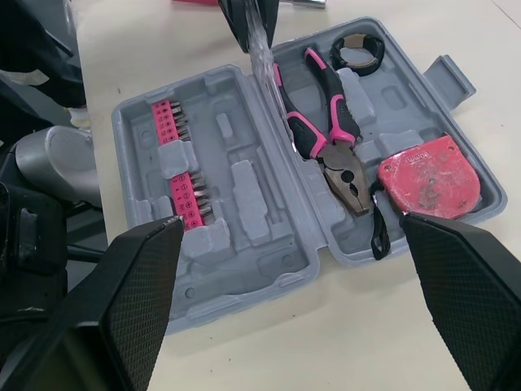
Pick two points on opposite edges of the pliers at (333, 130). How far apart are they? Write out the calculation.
True size ~ 4.8 cm
Edges: (295, 147), (355, 122)
Apparent size = sqrt((355 - 295)**2 + (147 - 122)**2) = 65 px
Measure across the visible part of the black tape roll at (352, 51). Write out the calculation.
True size ~ 4.4 cm
Edges: (332, 46), (382, 59)
Apparent size = sqrt((382 - 332)**2 + (59 - 46)**2) = 52 px
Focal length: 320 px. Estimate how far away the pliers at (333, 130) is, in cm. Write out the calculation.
Distance from the camera = focal length * true size / apparent size = 320 * 4.8 / 65 = 23.6 cm
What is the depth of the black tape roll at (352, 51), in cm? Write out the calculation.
Distance from the camera = focal length * true size / apparent size = 320 * 4.4 / 52 = 27.1 cm
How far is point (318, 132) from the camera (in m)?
0.242
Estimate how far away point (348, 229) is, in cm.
21.8
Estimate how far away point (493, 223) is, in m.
0.218
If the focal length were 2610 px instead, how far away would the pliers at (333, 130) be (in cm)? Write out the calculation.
Distance from the camera = focal length * true size / apparent size = 2610 * 4.8 / 65 = 192.7 cm
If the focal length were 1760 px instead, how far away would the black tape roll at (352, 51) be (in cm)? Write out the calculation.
Distance from the camera = focal length * true size / apparent size = 1760 * 4.4 / 52 = 148.9 cm
